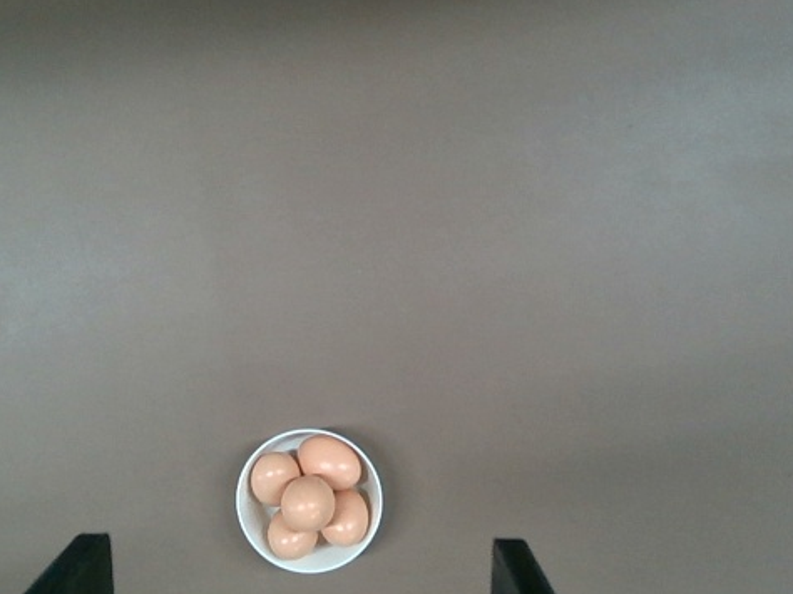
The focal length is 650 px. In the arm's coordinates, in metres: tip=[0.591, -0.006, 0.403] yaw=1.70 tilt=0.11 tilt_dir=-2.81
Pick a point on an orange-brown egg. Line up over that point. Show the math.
Orange-brown egg: pixel (348, 524)
Going straight down, the gripper lands at: (344, 383)
Offset right in the picture ≈ 0.003 m
Offset up in the picture ≈ -0.108 m
Picture right, in the arm's axes = (cos(yaw), sin(yaw)) = (cos(1.70), sin(1.70)) = (-0.129, 0.992)
Picture up, in the arm's axes = (-sin(yaw), cos(yaw)) = (-0.992, -0.129)
Move = offset right * picture right + offset up * picture up = 0.003 * (-0.129, 0.992) + (-0.108) * (-0.992, -0.129) = (0.107, 0.017) m
New position = tip + move = (0.591, -0.006) + (0.107, 0.017) = (0.698, 0.011) m
Distance to move = sqrt(0.107^2 + 0.017^2) = 0.108 m
Lined up before the move (within 0.02 m)? 0.108 >= 0.02, so no
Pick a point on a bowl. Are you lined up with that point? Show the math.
Bowl: pixel (255, 514)
Going straight down, the gripper lands at: (344, 383)
Offset right in the picture ≈ -0.075 m
Offset up in the picture ≈ -0.105 m
Picture right, in the arm's axes = (cos(yaw), sin(yaw)) = (cos(1.70), sin(1.70)) = (-0.129, 0.992)
Picture up, in the arm's axes = (-sin(yaw), cos(yaw)) = (-0.992, -0.129)
Move = offset right * picture right + offset up * picture up = -0.075 * (-0.129, 0.992) + (-0.105) * (-0.992, -0.129) = (0.114, -0.061) m
New position = tip + move = (0.591, -0.006) + (0.114, -0.061) = (0.705, -0.067) m
Distance to move = sqrt(0.114^2 + (-0.061)^2) = 0.129 m
Lined up (within 0.02 m)? 0.129 >= 0.02, so no
